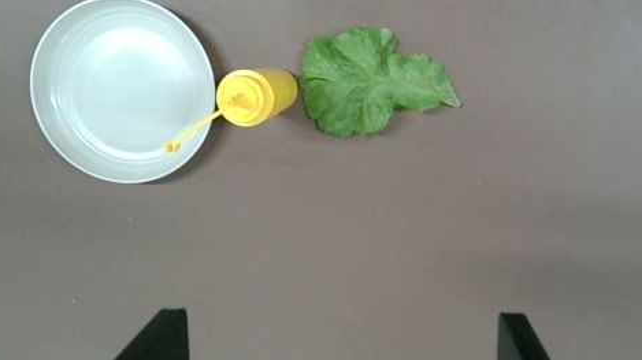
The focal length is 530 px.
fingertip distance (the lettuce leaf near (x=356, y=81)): 417mm
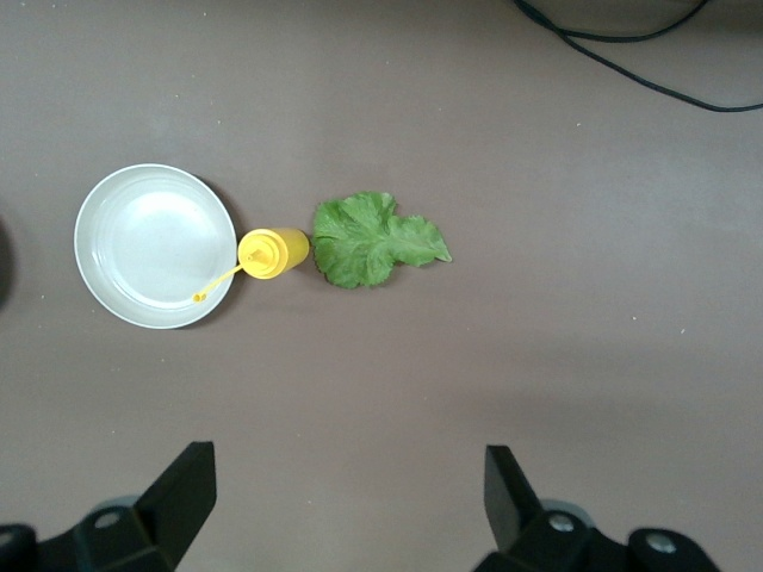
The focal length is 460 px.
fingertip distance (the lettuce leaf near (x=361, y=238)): 415mm
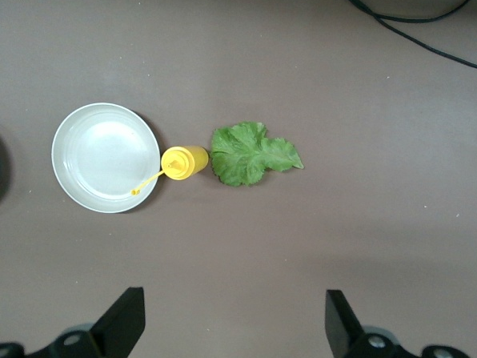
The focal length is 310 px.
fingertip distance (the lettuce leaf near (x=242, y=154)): 417mm
